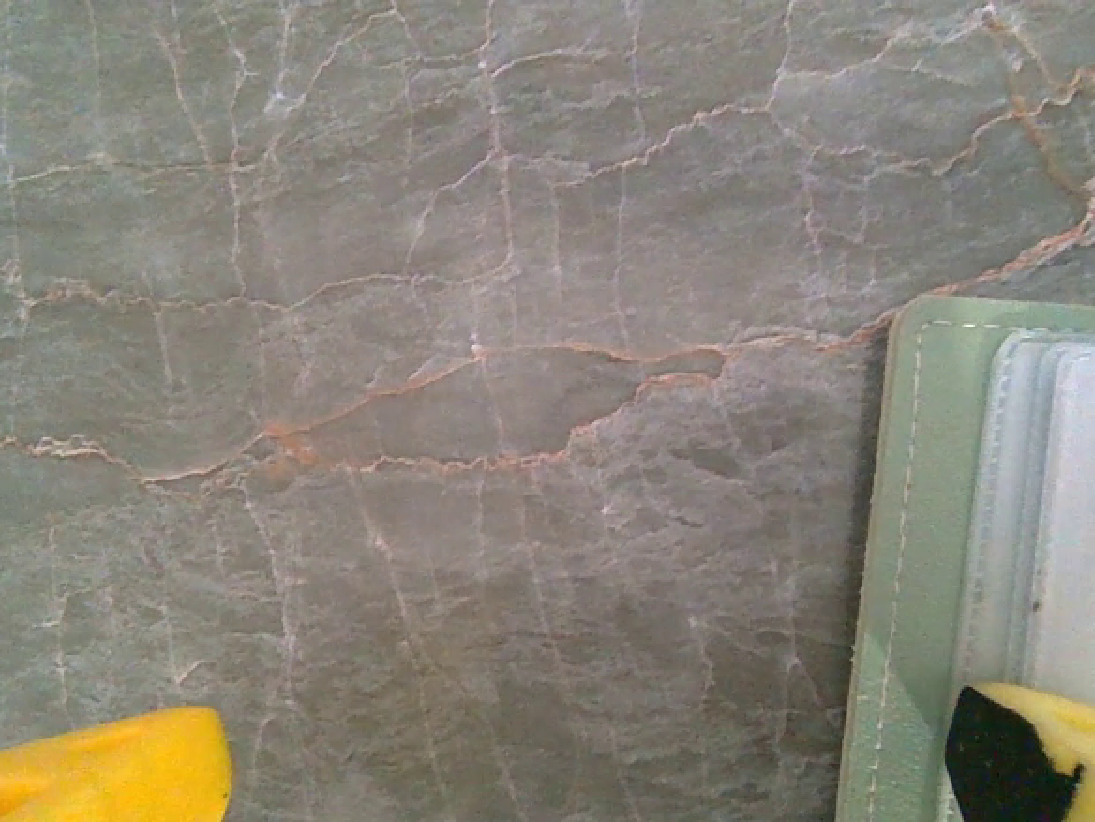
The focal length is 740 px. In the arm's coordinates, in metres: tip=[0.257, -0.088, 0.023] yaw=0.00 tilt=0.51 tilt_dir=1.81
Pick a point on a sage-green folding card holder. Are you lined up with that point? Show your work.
Sage-green folding card holder: at (953, 346)
Where the gripper would land: (600, 691)
Error right in the image ≈ 0.050 m
Error up in the image ≈ 0.049 m
Image right, in the arm's axes = (cos(yaw), sin(yaw)) = (cos(0.00), sin(0.00)) = (1.000, 0.000)
Image up, in the arm's axes = (-sin(yaw), cos(yaw)) = (0.000, 1.000)
Move = error right * image right + error up * image up = 0.050 * (1.000, 0.000) + 0.049 * (0.000, 1.000) = (0.050, 0.049) m
Goal = tip + move = (0.257, -0.088) + (0.050, 0.049) = (0.307, -0.039) m
Distance to move = sqrt(0.050^2 + 0.049^2) = 0.070 m
Lined up (within 0.02 m)? 0.070 >= 0.02, so no
